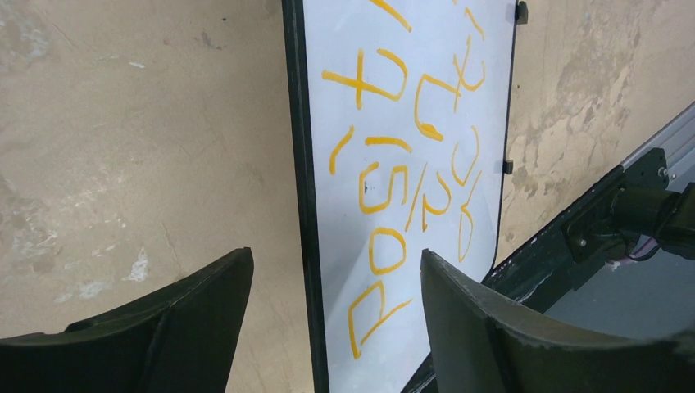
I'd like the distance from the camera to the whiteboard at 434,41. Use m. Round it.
0.20

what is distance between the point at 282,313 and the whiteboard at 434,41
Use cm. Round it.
28

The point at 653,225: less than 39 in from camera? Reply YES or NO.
YES

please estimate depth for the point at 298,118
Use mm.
128

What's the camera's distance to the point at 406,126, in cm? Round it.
18

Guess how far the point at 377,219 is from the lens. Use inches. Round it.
7

